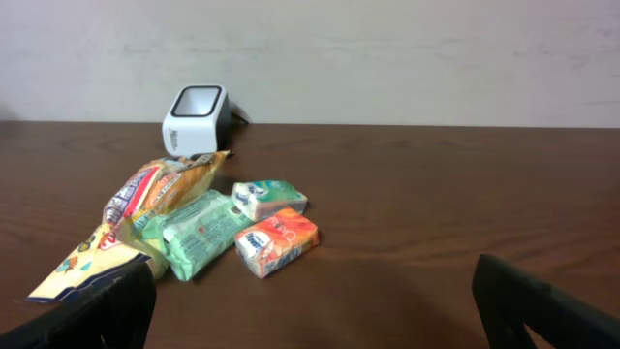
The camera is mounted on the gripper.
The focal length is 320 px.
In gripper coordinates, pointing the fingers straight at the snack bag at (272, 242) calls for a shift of 3.4 centimetres left and 11.2 centimetres down.
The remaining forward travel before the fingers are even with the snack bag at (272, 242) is 17.1 centimetres.
